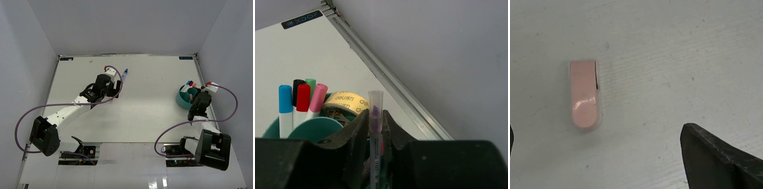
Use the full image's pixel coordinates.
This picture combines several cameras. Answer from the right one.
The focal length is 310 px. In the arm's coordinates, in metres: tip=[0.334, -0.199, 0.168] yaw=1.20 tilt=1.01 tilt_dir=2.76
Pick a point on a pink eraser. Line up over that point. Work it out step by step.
Pink eraser: pixel (583, 103)
Spot straight below the gripper: (599, 130)
Error right in the picture: about -0.012 m
Error up in the picture: about 0.023 m
Picture right, in the arm's axes = (cos(yaw), sin(yaw)) = (cos(1.20), sin(1.20)) = (0.362, 0.932)
Picture up, in the arm's axes = (-sin(yaw), cos(yaw)) = (-0.932, 0.362)
Move = error right * picture right + error up * picture up = -0.012 * (0.362, 0.932) + 0.023 * (-0.932, 0.362) = (-0.026, -0.003) m
New position = tip + move = (0.334, -0.199) + (-0.026, -0.003) = (0.308, -0.202) m
Distance to move = sqrt((-0.026)^2 + (-0.003)^2) = 0.026 m
Lined up before the move (within 0.02 m)? 0.026 >= 0.02, so no
